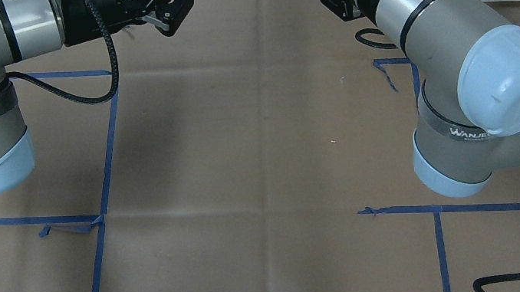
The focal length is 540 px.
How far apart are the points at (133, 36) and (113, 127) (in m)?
0.17
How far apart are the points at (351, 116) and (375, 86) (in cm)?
6.6
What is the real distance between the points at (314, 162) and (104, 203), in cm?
32.2
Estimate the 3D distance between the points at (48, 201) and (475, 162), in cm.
61.4
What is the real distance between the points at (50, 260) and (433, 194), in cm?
56.6
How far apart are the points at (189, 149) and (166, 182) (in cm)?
6.2
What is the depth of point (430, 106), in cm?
46.3
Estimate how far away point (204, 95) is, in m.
0.87
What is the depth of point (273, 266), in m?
0.75
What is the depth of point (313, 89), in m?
0.86
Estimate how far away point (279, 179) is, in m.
0.80
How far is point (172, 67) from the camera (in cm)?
89.5
